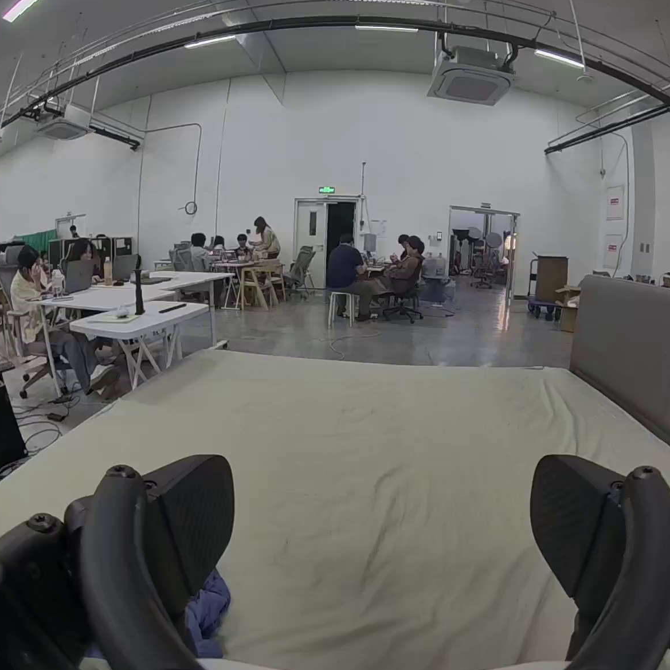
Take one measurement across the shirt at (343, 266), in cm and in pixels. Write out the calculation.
True size ≈ 58.2 cm
Edges: (339, 288), (349, 245)
Size in pixels = √((349 - 339)² + (288 - 245)²) = 44 px
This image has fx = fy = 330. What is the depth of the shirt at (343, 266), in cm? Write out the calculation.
Distance = focal length · true size / size in pixels = 330 · 58.2 / 44 = 436.5 cm
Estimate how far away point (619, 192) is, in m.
6.150
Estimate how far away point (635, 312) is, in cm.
105.2
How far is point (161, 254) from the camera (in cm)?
712.0
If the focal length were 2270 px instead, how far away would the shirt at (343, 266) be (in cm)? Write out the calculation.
Distance = focal length · true size / size in pixels = 2270 · 58.2 / 44 = 3002.6 cm
